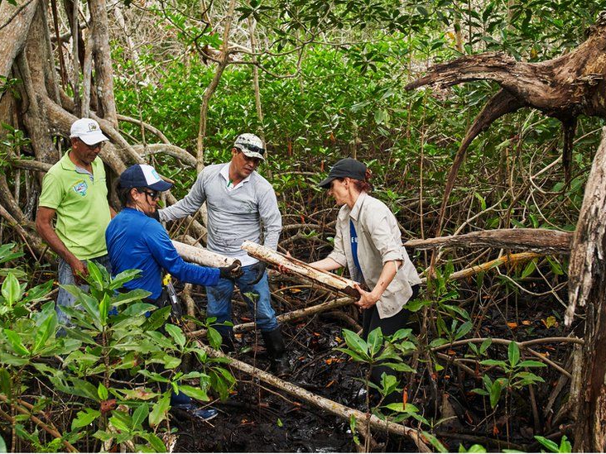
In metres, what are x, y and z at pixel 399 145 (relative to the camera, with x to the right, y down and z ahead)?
(0.78, -0.66, 5.88)

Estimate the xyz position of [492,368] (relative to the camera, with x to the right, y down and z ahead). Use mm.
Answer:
(1194, 889, 4576)

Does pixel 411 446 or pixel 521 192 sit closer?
pixel 411 446

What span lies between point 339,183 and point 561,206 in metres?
2.15

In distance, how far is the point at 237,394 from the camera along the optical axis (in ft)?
14.4

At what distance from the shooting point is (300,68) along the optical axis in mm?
7539

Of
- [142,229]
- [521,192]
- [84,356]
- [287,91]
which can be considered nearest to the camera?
[84,356]

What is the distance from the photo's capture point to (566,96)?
9.50 feet

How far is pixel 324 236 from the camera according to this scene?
20.0 ft

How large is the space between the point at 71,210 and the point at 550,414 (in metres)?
2.92

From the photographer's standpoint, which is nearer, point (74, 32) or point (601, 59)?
point (601, 59)

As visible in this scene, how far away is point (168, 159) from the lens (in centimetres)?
626

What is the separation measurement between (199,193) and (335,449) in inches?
68.9

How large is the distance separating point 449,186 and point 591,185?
1.38m

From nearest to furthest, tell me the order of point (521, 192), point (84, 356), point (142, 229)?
point (84, 356), point (142, 229), point (521, 192)

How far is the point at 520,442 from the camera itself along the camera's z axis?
4.03 metres

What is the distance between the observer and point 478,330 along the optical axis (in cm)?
502

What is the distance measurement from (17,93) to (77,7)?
2.53 feet

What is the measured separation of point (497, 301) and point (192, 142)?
133 inches

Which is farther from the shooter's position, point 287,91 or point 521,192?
point 287,91

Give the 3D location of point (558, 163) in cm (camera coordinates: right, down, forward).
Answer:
(189, -47, 540)

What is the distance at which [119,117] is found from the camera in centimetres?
583

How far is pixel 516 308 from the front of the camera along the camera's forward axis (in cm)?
528
